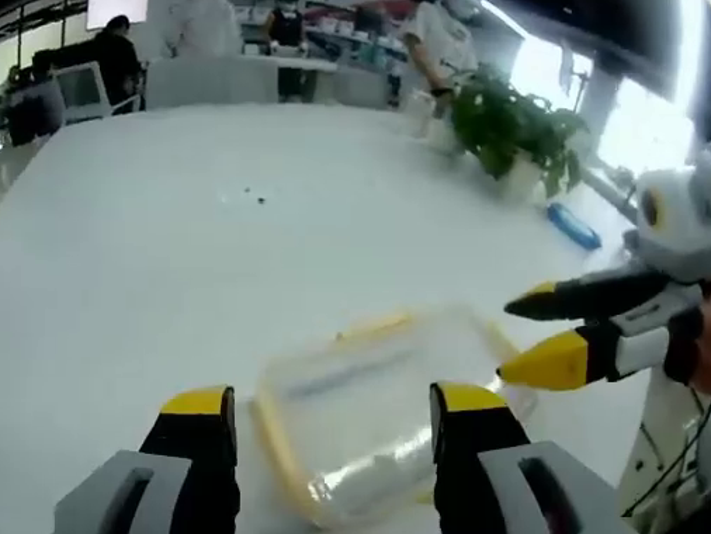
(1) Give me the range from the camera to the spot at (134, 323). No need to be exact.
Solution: Its depth is about 207 mm.
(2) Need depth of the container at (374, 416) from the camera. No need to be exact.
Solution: Around 213 mm.
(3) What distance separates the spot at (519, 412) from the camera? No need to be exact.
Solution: Approximately 235 mm.
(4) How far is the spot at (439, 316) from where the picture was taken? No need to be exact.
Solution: About 309 mm from the camera.
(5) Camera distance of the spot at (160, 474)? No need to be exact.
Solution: That's 46 mm.
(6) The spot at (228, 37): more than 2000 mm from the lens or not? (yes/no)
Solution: No.
